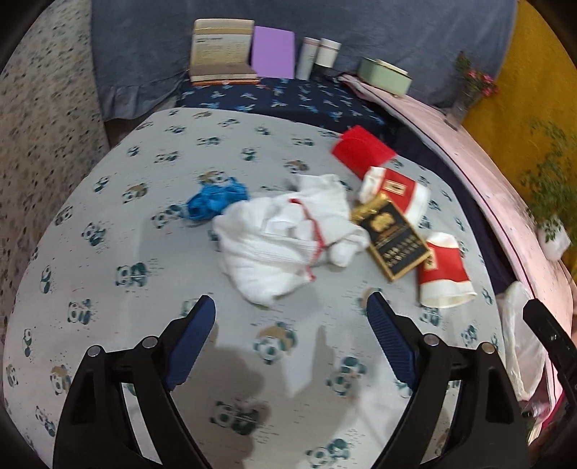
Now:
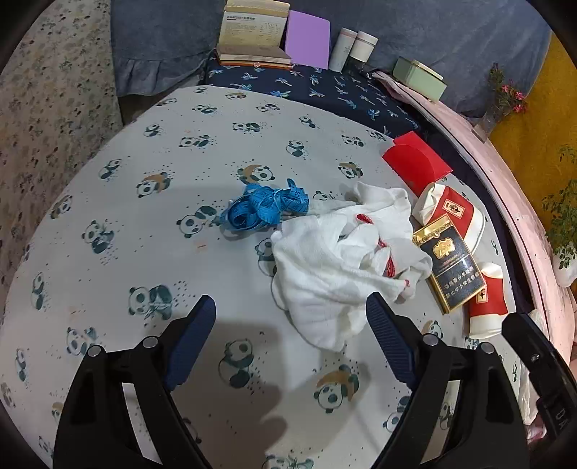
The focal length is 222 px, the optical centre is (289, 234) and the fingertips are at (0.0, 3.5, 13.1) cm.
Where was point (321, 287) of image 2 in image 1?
[249, 252]
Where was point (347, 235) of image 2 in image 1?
[275, 214]
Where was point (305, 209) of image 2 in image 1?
[244, 198]
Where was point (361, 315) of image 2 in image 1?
[291, 277]
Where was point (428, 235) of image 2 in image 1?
[366, 212]
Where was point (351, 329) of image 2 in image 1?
[281, 287]
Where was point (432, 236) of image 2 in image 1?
[369, 213]
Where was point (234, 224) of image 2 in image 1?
[191, 215]
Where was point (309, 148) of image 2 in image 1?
[260, 153]
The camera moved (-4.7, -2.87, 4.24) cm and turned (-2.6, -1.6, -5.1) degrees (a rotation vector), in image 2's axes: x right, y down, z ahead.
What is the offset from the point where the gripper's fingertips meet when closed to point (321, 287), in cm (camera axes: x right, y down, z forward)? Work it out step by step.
In image 1: (249, 252)
Lens distortion: small
With the camera's turn undone = (249, 252) rotated by (2.6, 1.6, 5.1) degrees = (254, 239)
Disparity in x = 254 - 321 = -67 px
Pixels from centre = 254 - 289 = -35 px
Depth = (focal length * move right - pixels from centre * move ahead) / disparity = (222 * (-4.7) - (-35) * 4.24) / (-67) = (-1043.4 - (-148.4)) / (-67) = -895 / (-67) = 13.4 cm
Right of the camera: about 2.0 cm
Down from the camera: about 3.3 cm
From the fingertips = (right, down, depth) - fingertips = (2.0, 3.3, 13.4) - (0.0, 3.5, 13.1) = (2.0, -0.2, 0.3) cm
Between the fingers? maybe
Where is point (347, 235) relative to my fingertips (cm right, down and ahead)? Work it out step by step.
In image 1: (275, 214)
Lens distortion: small
With the camera's turn undone = (275, 214) rotated by (2.6, 1.6, 5.1) degrees = (283, 203)
Disparity in x = 283 - 347 = -64 px
Pixels from centre = 283 - 289 = -6 px
Depth = (focal length * move right - pixels from centre * move ahead) / disparity = (222 * (-4.7) - (-6) * 4.24) / (-64) = (-1043.4 - (-25.44)) / (-64) = -1017.96 / (-64) = 15.9 cm
Right of the camera: about 4.3 cm
Down from the camera: about 0.1 cm
From the fingertips = (right, down, depth) - fingertips = (4.3, 0.1, 15.9) - (0.0, 3.5, 13.1) = (4.3, -3.4, 2.8) cm
Between the fingers? no
